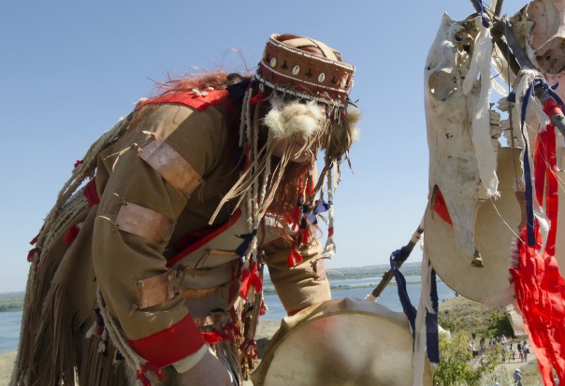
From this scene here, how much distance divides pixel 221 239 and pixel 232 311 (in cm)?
34

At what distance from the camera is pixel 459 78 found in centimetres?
161

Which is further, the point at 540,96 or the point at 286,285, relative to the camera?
the point at 286,285

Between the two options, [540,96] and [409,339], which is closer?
[540,96]

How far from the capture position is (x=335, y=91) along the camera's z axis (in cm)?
207

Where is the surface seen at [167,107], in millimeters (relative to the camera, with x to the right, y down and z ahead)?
(-391, -288, 1900)

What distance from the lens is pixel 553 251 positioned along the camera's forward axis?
4.84ft

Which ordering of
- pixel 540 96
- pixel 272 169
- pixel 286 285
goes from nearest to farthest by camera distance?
1. pixel 540 96
2. pixel 272 169
3. pixel 286 285

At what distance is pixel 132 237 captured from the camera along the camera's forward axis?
5.59 feet

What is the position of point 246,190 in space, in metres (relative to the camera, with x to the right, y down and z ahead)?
(-0.13, -0.01, 1.90)

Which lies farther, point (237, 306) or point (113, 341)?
point (237, 306)

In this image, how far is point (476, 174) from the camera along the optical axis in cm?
158

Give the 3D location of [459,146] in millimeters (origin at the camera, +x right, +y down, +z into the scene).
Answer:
(550, -144, 1606)

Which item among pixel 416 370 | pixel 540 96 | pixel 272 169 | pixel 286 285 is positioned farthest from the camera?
pixel 286 285

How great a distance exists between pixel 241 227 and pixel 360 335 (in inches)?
24.8

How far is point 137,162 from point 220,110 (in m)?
0.39

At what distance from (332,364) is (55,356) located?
1.09m

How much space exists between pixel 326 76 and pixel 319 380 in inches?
46.6

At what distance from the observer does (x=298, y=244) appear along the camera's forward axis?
245cm

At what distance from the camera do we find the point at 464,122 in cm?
159

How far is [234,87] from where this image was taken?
6.93ft

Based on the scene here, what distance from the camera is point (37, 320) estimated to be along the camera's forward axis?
7.19 feet

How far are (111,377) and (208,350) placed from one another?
1.48ft
